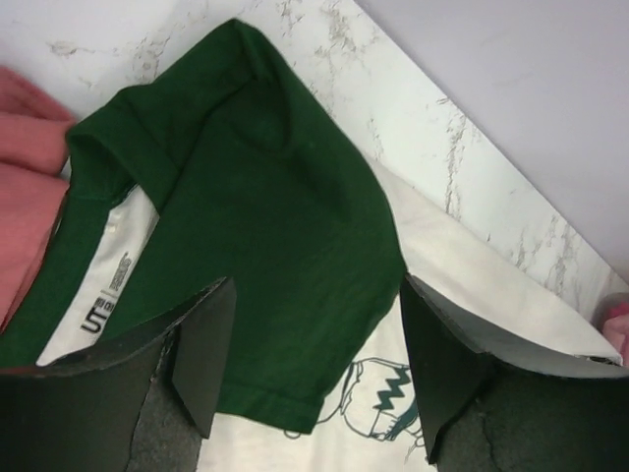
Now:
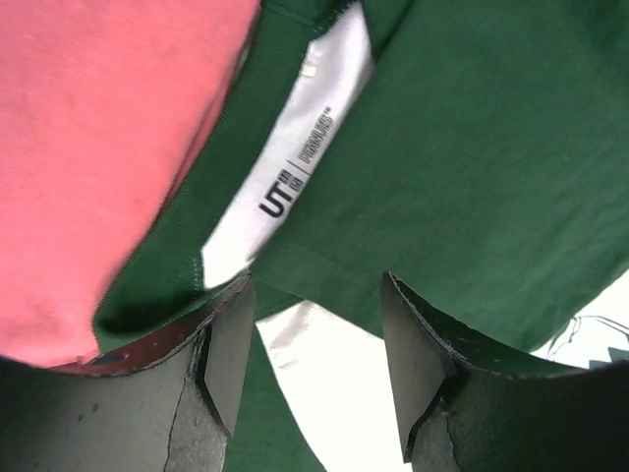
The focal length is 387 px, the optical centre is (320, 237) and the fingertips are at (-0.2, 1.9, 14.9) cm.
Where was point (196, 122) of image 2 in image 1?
[18, 280]
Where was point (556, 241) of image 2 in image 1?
[323, 311]
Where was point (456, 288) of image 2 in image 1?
[255, 360]
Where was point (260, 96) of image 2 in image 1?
[72, 253]
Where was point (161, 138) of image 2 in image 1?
out of view
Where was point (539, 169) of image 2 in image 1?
[295, 267]
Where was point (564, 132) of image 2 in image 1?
[307, 240]
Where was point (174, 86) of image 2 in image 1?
out of view
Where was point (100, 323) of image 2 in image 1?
out of view
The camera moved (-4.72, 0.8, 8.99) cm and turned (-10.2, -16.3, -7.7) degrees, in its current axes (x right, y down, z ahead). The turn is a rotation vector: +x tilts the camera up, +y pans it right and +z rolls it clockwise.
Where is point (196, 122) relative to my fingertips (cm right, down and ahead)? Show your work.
Same point in image 1: (18, 280)
Lens distortion: small
Without the rotation = (18, 280) rotated by (10.2, 16.3, 7.7) degrees = (167, 181)
Disparity in y = 181 - 122 = 59 px
Pixels from centre = 181 - 237 = -56 px
Depth = (focal length × move down - pixels from centre × move ahead) / disparity = (387 × 0.8 - (-56) × 8.99) / 59 = (309.6 - (-503.44)) / 59 = 813.04 / 59 = 13.8 cm
Right of the camera = (x - centre x) × depth / focal length = (196 - 320) × 13.8 / 387 = -4.4 cm
Down from the camera = (y - centre y) × depth / focal length = (122 - 237) × 13.8 / 387 = -4.1 cm
Offset = (right, down, depth) - fingertips = (-4.4, -4.1, 13.8) - (-0.2, 1.9, 14.9) = (-4.2, -6.0, -1.1) cm
Between the fingers? no
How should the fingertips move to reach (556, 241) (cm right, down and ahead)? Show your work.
Same point in image 1: (323, 311)
Lens distortion: small
Without the rotation = (323, 311) rotated by (10.2, 16.3, 7.7) degrees = (430, 250)
Disparity in x = 430 - 556 = -126 px
Pixels from centre = 430 - 320 = 110 px
Depth = (focal length × move right - pixels from centre × move ahead) / disparity = (387 × (-4.72) - 110 × 8.99) / (-126) = (-1826.64 - 988.9) / (-126) = -2815.54 / (-126) = 22.3 cm
Right of the camera ≈ 13.8 cm
Down from the camera ≈ 0.2 cm
Offset = (right, down, depth) - fingertips = (13.8, 0.2, 22.3) - (-0.2, 1.9, 14.9) = (14.0, -1.7, 7.4) cm
Between the fingers? no
